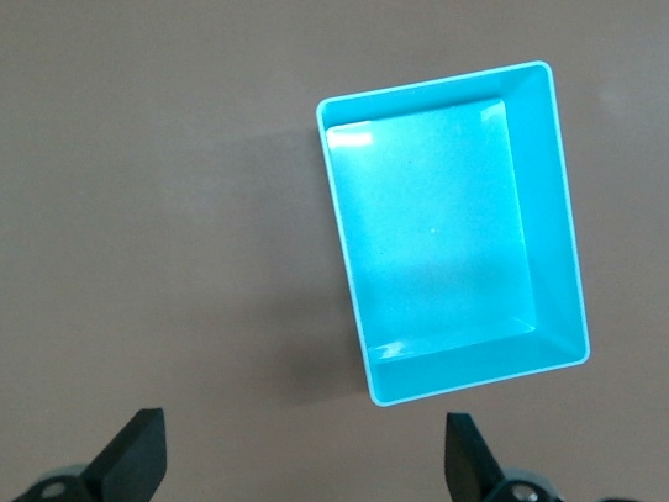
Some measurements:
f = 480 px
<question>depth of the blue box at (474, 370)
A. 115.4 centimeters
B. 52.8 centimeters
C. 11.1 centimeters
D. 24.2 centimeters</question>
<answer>B. 52.8 centimeters</answer>
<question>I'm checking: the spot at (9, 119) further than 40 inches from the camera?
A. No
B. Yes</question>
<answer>A. No</answer>
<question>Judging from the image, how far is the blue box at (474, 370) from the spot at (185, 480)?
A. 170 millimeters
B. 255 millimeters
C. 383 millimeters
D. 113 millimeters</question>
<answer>C. 383 millimeters</answer>
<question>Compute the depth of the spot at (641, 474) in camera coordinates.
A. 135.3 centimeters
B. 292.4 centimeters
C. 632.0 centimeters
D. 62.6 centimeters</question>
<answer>D. 62.6 centimeters</answer>
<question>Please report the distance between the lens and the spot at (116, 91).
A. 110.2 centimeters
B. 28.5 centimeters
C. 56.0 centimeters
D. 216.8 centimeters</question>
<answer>C. 56.0 centimeters</answer>
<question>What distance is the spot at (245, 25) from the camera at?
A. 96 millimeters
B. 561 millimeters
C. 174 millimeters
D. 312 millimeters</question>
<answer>B. 561 millimeters</answer>
